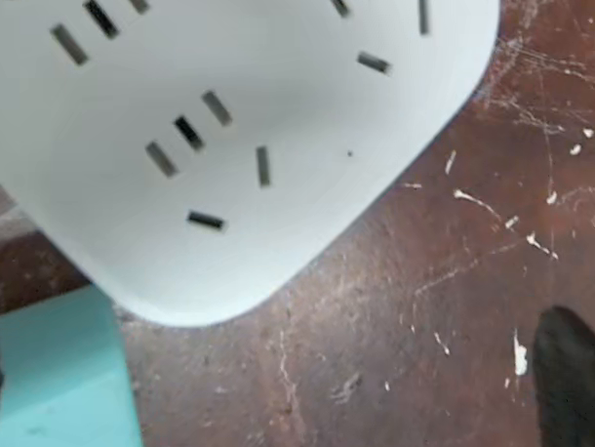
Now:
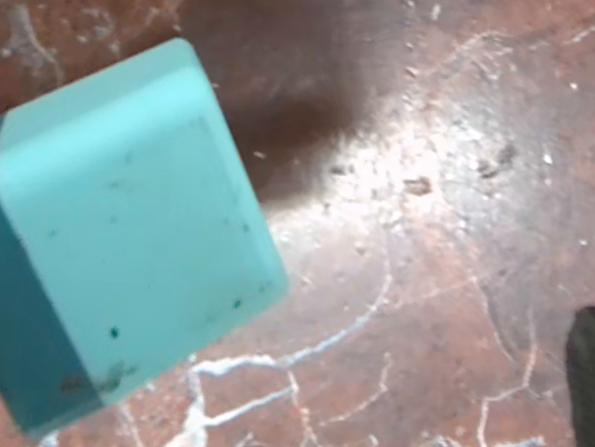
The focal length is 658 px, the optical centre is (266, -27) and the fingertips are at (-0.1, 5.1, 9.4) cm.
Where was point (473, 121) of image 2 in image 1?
[331, 355]
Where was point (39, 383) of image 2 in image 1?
out of view
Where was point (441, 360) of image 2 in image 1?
out of view
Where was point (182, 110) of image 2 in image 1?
[98, 368]
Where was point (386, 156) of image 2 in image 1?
[261, 382]
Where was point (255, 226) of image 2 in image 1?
out of view
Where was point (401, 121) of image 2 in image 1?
[276, 354]
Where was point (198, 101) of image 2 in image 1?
[112, 360]
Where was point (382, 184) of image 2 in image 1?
[255, 406]
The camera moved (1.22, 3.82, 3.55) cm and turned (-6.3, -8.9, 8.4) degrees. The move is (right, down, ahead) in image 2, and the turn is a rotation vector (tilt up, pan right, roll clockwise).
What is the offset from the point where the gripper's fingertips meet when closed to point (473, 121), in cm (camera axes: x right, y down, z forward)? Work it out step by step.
Match in image 1: (331, 355)
Lens distortion: small, but non-square pixels can throw off triangulation
Estimated depth ≈ 13.5 cm
Right of the camera ≈ 4.2 cm
Down from the camera ≈ 2.8 cm
Offset = (right, down, depth) - fingertips = (4.2, 2.8, 13.5) - (-0.1, 5.1, 9.4) = (4.3, -2.3, 4.1) cm
Is that point where the fingertips would close? no
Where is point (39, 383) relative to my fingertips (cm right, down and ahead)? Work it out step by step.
Match in image 1: out of view, so can't triangulate
Estimated depth ≈ 9.4 cm
Right of the camera ≈ -3.2 cm
Down from the camera ≈ 5.5 cm
Offset = (right, down, depth) - fingertips = (-3.2, 5.5, 9.4) - (-0.1, 5.1, 9.4) = (-3.1, 0.4, 0.0) cm
Is that point where the fingertips would close? maybe
